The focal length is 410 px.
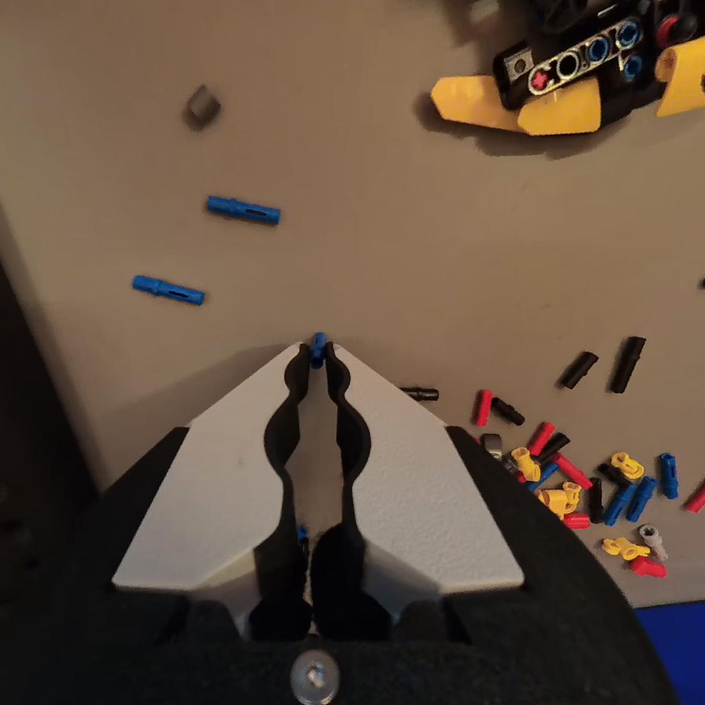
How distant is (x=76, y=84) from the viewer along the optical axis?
5.09 inches

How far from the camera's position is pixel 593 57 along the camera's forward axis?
12.4 centimetres

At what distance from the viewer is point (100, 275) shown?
0.475 ft

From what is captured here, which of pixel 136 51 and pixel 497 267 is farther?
pixel 497 267

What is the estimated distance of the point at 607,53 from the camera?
12.4 cm

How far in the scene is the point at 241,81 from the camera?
135 mm

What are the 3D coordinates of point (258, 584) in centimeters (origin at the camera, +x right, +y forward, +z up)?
(-1.6, 6.6, -4.0)

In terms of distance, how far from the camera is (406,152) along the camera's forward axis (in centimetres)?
14.7

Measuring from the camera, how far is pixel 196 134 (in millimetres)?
137

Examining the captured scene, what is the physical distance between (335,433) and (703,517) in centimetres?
19.0

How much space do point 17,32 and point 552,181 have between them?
17.3cm

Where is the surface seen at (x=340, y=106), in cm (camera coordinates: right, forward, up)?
(-0.5, 14.1, 7.6)

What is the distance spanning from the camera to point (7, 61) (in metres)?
0.125

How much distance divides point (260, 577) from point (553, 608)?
45mm

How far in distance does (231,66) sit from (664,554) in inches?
11.04

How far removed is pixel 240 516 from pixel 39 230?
13.1 centimetres

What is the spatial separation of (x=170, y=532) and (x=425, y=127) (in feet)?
0.462

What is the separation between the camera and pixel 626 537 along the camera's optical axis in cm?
21.0

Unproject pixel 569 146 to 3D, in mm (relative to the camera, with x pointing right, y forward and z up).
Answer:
(72, 153, 67)
